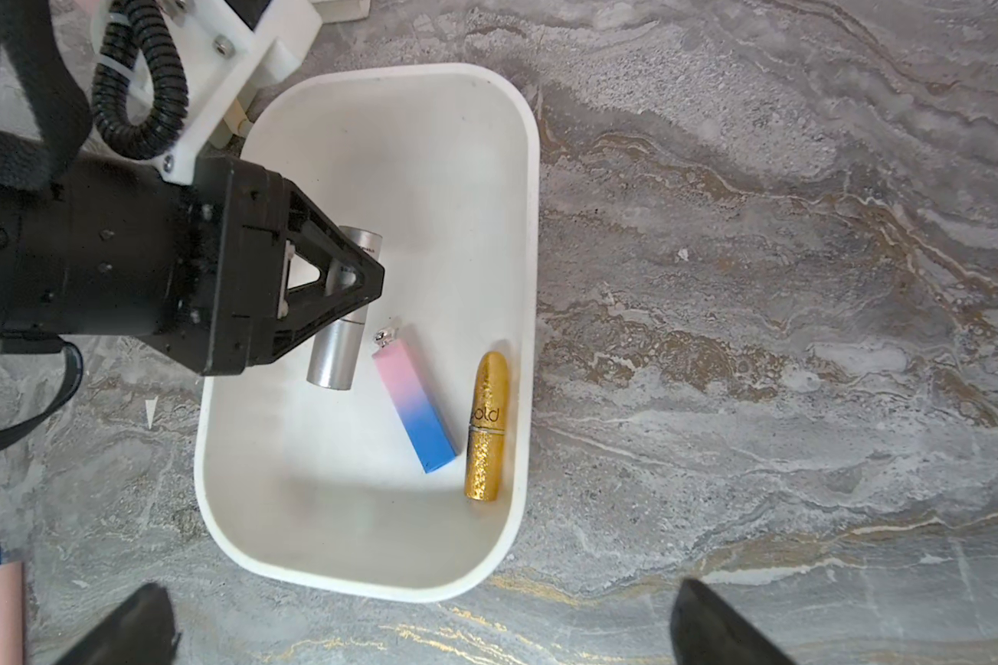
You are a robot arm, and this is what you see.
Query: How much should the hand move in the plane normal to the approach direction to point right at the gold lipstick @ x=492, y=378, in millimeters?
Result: Right 33 mm, down 66 mm
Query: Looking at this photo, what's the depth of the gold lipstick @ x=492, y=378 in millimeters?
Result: 286 mm
